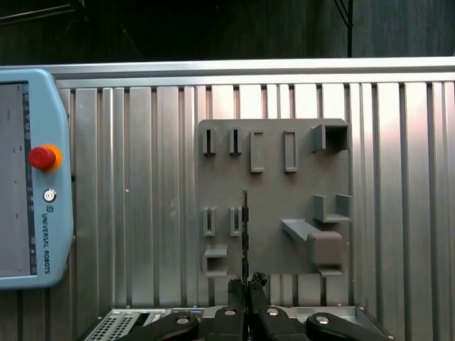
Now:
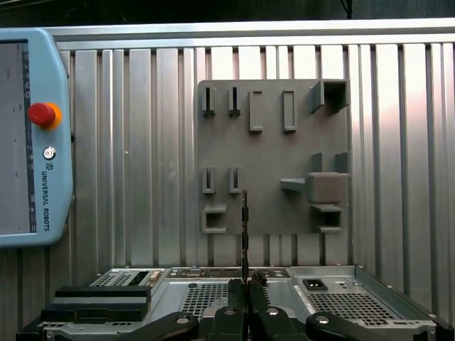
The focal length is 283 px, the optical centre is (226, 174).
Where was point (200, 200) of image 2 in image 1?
[200, 241]
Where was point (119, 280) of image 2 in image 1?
[120, 325]
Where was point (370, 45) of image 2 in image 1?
[372, 83]
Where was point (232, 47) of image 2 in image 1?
[233, 85]
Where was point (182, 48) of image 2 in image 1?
[182, 86]
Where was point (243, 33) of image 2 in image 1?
[244, 71]
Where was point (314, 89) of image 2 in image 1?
[315, 130]
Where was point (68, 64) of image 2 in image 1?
[68, 102]
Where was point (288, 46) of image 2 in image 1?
[289, 84]
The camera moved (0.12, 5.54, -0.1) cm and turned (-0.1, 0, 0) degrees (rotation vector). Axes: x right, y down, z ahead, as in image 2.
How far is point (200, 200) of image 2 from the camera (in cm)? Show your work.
Match in image 1: (200, 241)
Lens distortion: small
Corrected for the turn = (200, 241) rotated by (0.1, 0, 0) degrees = (200, 240)
Parallax in y = 240 - 200 = 40 px
Pixels from centre = 240 - 174 = 66 px
Depth = (focal length * move down - pixels from centre * move ahead) / parallax = (283 * 5.54 - 66 * (-0.1)) / 40 = (1567.82 - (-6.6)) / 40 = 1574.42 / 40 = 39.4 cm
